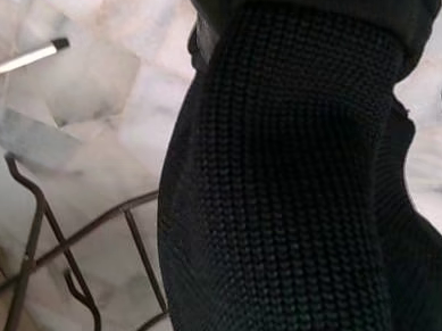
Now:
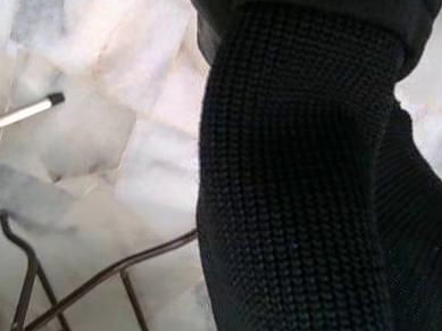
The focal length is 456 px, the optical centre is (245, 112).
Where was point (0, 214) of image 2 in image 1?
[7, 157]
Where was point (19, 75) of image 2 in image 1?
[24, 20]
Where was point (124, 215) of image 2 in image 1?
[128, 160]
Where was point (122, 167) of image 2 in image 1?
[125, 113]
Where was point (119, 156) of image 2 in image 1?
[123, 102]
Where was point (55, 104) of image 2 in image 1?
[59, 49]
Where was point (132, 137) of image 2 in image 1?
[136, 83]
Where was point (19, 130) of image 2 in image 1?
[25, 75]
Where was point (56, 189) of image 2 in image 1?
[61, 134]
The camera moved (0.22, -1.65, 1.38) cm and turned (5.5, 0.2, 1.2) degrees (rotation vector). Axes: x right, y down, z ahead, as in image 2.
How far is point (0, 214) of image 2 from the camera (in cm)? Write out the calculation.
Same point in image 1: (7, 157)
Lens distortion: small
Without the rotation = (7, 157) rotated by (-5.5, -0.2, -1.2) degrees = (3, 207)
Shift in y = 207 - 214 = -7 px, too small to triangulate
Estimated depth ≈ 113.5 cm
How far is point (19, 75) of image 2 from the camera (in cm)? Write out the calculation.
Same point in image 1: (24, 20)
Lens distortion: small
Without the rotation = (24, 20) rotated by (-5.5, -0.2, -1.2) degrees = (24, 69)
Shift in y = 69 - 75 = -6 px, too small to triangulate
Estimated depth ≈ 98.1 cm
